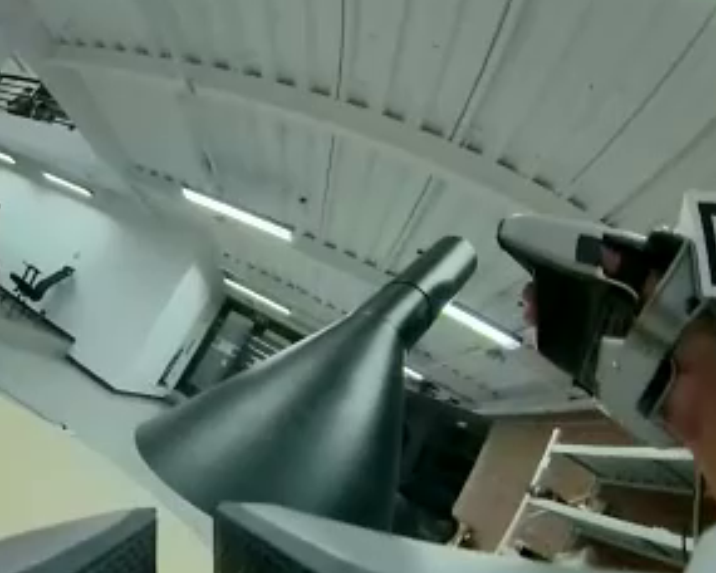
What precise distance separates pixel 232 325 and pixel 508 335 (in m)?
3.45

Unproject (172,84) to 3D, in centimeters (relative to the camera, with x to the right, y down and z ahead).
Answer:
(-124.3, -155.3, 244.2)

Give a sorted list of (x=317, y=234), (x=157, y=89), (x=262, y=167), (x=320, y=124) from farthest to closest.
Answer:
1. (x=317, y=234)
2. (x=262, y=167)
3. (x=157, y=89)
4. (x=320, y=124)

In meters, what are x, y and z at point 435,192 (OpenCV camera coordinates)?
(0.588, -0.685, 2.981)

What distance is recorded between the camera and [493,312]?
4248 mm

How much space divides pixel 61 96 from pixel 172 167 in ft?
4.99

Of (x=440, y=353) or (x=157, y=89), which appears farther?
(x=440, y=353)

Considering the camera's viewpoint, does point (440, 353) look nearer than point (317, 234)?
No

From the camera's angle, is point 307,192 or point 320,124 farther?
point 307,192

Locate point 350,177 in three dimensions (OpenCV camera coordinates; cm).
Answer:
(-3.4, -88.5, 318.9)

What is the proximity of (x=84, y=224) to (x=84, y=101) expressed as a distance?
7.458 feet

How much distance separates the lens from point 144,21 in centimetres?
215.3

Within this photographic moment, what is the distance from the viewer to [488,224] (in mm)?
3061

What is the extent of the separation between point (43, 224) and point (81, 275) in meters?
1.18

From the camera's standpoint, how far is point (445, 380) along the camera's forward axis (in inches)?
229.45

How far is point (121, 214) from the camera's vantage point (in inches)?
190.48

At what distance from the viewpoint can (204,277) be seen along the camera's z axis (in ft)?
16.55

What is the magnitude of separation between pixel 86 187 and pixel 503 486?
23.538 feet

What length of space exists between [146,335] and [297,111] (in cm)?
366.6

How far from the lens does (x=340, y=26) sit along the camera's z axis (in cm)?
195.2

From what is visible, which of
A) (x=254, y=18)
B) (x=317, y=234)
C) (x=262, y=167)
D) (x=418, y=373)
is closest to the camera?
(x=254, y=18)

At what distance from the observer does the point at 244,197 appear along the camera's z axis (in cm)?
416.7

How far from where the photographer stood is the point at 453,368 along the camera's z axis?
19.421 ft
